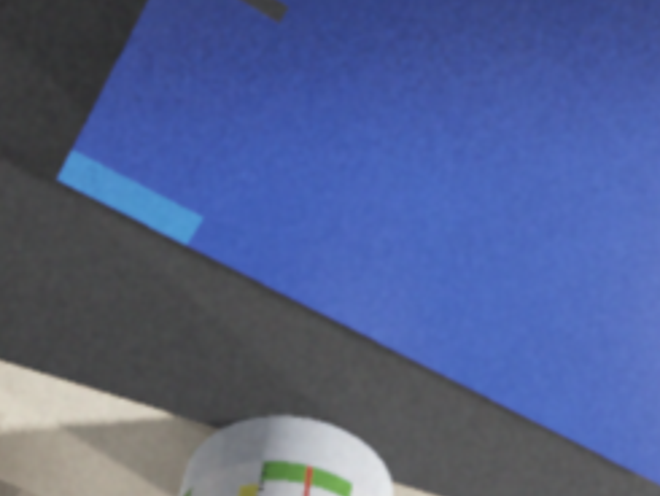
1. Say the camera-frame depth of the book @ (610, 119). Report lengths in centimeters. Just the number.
18.2
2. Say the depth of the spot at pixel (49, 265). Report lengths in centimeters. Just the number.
23.6
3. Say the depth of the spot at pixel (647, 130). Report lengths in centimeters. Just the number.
18.3
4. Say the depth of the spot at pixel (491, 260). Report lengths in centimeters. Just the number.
20.1
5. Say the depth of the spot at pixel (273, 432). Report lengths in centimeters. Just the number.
25.2
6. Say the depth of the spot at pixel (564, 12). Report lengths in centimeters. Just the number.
17.2
